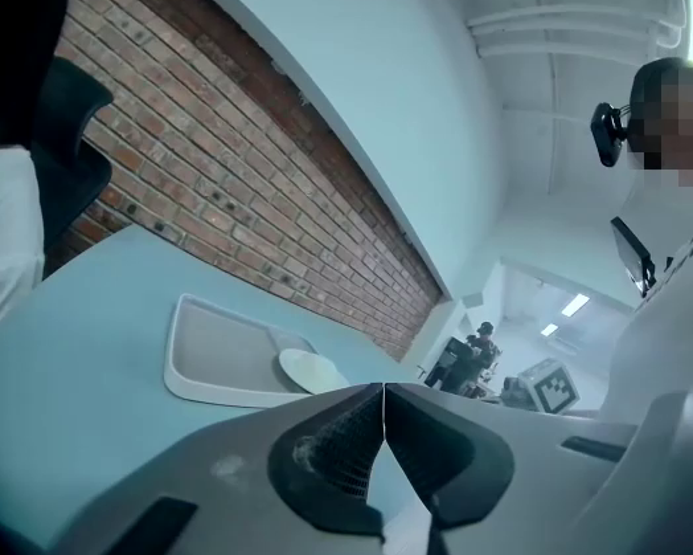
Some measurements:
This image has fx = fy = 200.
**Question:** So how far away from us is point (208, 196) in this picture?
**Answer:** About 0.60m

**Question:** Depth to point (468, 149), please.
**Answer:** About 1.13m

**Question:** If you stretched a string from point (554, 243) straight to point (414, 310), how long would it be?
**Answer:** About 1.69m

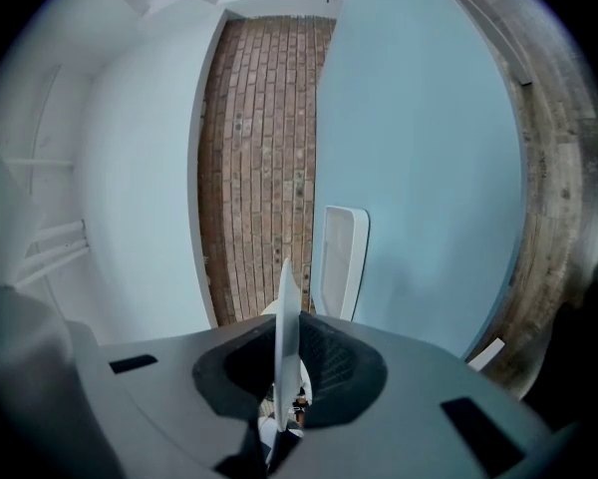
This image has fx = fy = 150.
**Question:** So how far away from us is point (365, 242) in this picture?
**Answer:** About 0.26m

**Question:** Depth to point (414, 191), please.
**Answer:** About 0.15m

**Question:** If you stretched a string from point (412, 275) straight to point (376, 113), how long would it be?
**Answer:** About 0.26m

